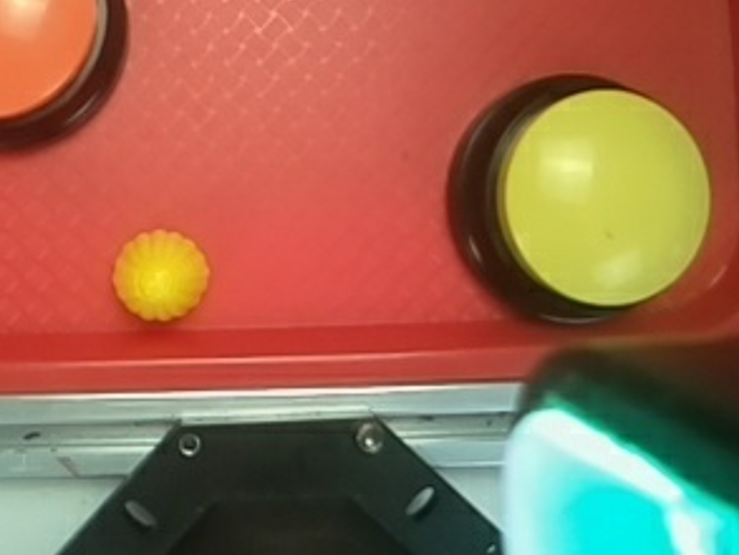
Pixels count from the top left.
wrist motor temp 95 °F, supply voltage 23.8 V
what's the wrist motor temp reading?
95 °F
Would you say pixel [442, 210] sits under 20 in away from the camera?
Yes
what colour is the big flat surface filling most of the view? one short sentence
It's red.
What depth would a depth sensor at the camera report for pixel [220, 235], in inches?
11.6
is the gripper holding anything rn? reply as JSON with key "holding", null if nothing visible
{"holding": null}
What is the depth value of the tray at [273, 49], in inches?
11.6
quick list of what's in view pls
red tray, two round buttons, small yellow scalloped object, black bracket
